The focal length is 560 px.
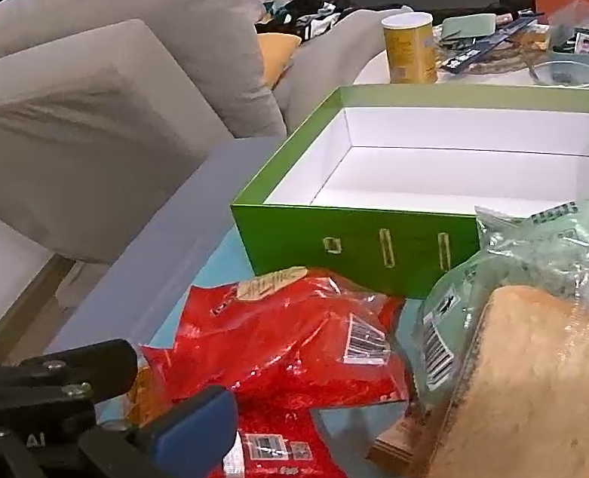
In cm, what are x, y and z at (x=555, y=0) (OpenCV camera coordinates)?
(51.7, -50.8, 100.1)

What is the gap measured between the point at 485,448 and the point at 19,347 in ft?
4.358

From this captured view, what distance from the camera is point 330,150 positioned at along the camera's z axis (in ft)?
1.659

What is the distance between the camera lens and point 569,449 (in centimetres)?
18.8

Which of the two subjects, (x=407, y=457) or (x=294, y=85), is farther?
(x=294, y=85)

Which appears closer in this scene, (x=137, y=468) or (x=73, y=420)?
(x=137, y=468)

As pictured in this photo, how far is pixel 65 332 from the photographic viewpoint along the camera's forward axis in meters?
0.424

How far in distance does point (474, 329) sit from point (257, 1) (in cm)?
222.0

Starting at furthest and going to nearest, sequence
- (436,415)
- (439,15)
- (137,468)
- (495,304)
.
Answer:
1. (439,15)
2. (436,415)
3. (495,304)
4. (137,468)

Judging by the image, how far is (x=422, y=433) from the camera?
242mm

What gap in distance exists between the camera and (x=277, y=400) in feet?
0.903

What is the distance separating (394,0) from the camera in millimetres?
2188

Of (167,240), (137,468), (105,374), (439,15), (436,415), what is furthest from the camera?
(439,15)

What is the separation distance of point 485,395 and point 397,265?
0.144 meters

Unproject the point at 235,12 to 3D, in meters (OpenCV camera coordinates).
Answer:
(-0.077, -0.258, 0.611)

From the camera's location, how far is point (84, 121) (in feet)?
1.853

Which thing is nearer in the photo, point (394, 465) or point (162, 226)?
point (394, 465)

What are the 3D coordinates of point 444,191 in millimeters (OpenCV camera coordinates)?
(122, -39, 449)

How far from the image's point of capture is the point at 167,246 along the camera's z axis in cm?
48.3

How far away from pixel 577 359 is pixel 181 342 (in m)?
0.198

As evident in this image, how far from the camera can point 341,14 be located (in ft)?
4.846

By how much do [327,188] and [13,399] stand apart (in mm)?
400

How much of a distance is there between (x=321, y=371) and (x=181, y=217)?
0.949ft
